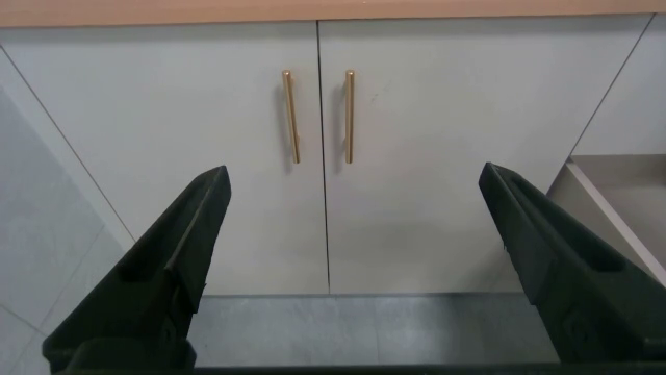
> Determine the distance from pixel (68, 80) to the cabinet doors at pixel (416, 157).
a: 77 centimeters
b: 116 centimeters
c: 51 centimeters
d: 34 centimeters
c: 51 centimeters
> Report the depth value at the cabinet doors at pixel (416, 157).
a: 34 centimeters
b: 55 centimeters
b: 55 centimeters
> Work out how far pixel (86, 64) is from the camera's viewpoint.
a: 43 centimeters
b: 20 centimeters
a: 43 centimeters
> How far away from the viewer does pixel (224, 356) sit?
a: 48 centimeters
b: 86 centimeters
c: 27 centimeters
d: 154 centimeters
b: 86 centimeters
> which one is more distant pixel (488, 40) or pixel (144, 118)
a: pixel (144, 118)
b: pixel (488, 40)
a: pixel (144, 118)
> Give me the depth of pixel (168, 176).
a: 31 centimeters
b: 57 centimeters
c: 9 centimeters
d: 16 centimeters
b: 57 centimeters
